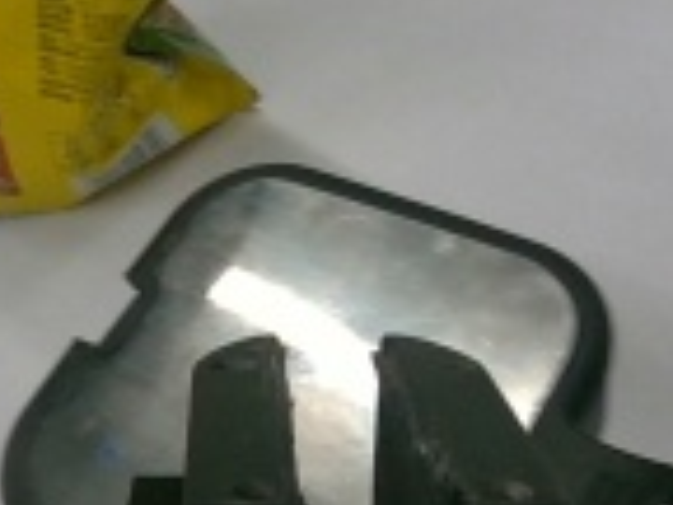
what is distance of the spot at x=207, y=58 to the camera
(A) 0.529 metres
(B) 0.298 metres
(B) 0.298 metres
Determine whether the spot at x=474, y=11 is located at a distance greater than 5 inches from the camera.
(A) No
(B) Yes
(B) Yes
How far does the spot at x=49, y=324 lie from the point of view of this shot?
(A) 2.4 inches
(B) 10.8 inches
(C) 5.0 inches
(B) 10.8 inches
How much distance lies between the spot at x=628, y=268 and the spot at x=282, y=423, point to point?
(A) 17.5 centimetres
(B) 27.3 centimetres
(A) 17.5 centimetres
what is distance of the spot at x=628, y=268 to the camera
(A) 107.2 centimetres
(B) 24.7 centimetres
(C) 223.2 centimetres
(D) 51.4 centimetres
(B) 24.7 centimetres
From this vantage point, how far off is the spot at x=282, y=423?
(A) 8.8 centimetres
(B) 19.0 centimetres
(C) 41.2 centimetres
(A) 8.8 centimetres
